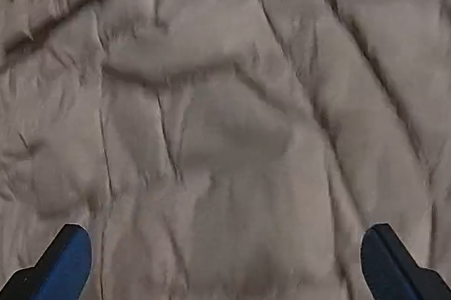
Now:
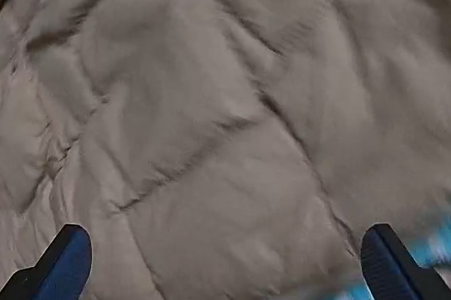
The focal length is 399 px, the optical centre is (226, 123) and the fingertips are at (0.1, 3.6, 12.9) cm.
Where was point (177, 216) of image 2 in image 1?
out of view
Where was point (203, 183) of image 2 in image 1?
out of view
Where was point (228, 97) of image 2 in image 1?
[310, 251]
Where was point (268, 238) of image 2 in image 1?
out of view
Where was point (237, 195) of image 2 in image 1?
out of view
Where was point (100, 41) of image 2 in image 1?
[196, 118]
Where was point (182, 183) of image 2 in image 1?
out of view
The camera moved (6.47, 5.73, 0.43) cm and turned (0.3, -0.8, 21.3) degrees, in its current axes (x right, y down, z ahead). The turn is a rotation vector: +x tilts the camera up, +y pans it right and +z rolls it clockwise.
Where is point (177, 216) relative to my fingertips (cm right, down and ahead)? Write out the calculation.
Same point in image 1: out of view, so can't triangulate
Depth by eye ≈ 19.5 cm
Right of the camera ≈ -2.5 cm
Down from the camera ≈ 4.7 cm
Offset = (right, down, depth) - fingertips = (-2.5, 4.7, 19.5) - (0.1, 3.6, 12.9) = (-2.6, 1.1, 6.6) cm
Between the fingers? no
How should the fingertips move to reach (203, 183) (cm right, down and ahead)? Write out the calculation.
Same point in image 1: out of view, so can't triangulate
Depth by eye ≈ 18.9 cm
Right of the camera = (x - centre x) · depth / focal length = (203 - 226) · 18.9 / 399 = -1.1 cm
Down from the camera = (y - centre y) · depth / focal length = (183 - 123) · 18.9 / 399 = 2.8 cm
Offset = (right, down, depth) - fingertips = (-1.1, 2.8, 18.9) - (0.1, 3.6, 12.9) = (-1.2, -0.8, 6.0) cm
Between the fingers? no
